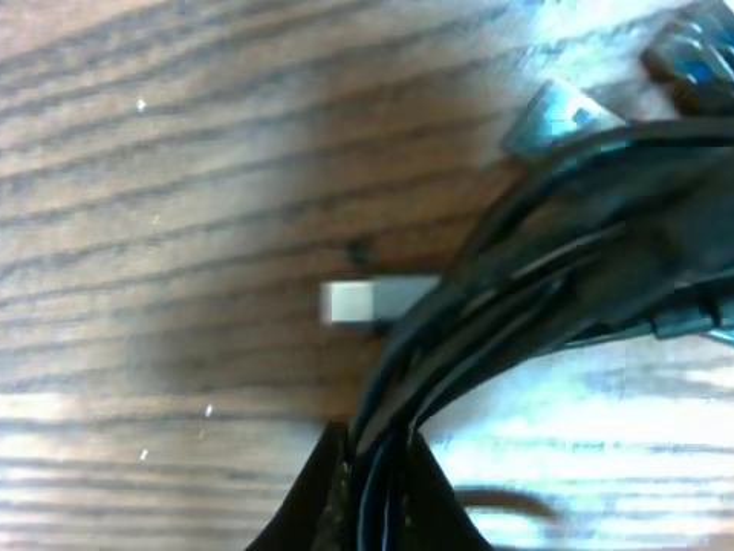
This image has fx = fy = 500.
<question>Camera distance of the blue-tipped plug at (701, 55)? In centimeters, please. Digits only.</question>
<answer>7.4</answer>
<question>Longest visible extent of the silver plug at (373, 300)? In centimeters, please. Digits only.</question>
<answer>1.8</answer>
